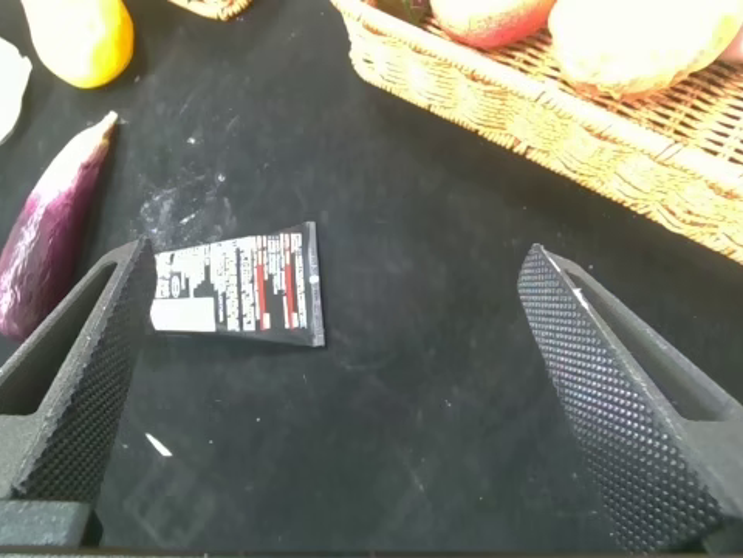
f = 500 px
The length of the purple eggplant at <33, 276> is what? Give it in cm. 14.5
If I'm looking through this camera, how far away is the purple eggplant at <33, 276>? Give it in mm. 331
